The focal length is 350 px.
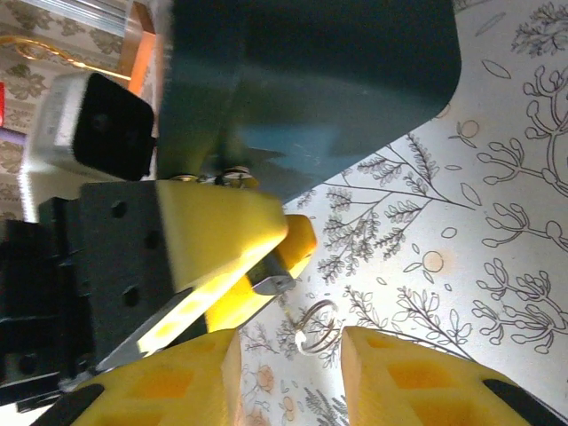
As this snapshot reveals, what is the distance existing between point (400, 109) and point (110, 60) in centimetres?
84.2

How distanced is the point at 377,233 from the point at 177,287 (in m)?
0.10

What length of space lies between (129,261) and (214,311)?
5.3cm

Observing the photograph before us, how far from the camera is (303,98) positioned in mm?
85

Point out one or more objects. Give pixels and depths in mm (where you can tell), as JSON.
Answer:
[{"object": "thin wire ring", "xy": [317, 329]}, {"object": "padlock", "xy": [272, 274], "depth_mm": 118}]

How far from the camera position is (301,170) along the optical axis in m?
0.14

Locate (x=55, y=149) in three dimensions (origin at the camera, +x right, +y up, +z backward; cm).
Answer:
(-9.4, 2.6, -13.9)

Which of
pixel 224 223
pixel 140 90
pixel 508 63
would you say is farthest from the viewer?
pixel 140 90

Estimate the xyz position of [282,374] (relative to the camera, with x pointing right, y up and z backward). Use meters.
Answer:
(-0.002, -0.101, -0.215)

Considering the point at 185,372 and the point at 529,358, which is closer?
the point at 185,372

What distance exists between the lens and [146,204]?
0.10 metres

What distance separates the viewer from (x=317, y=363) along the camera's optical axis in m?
0.19

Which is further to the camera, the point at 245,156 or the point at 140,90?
the point at 140,90

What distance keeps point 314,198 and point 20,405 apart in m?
0.16

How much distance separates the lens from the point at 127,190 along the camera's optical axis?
106mm

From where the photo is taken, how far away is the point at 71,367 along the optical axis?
0.11 meters

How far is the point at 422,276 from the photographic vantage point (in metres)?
0.15

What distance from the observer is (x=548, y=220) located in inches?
4.44
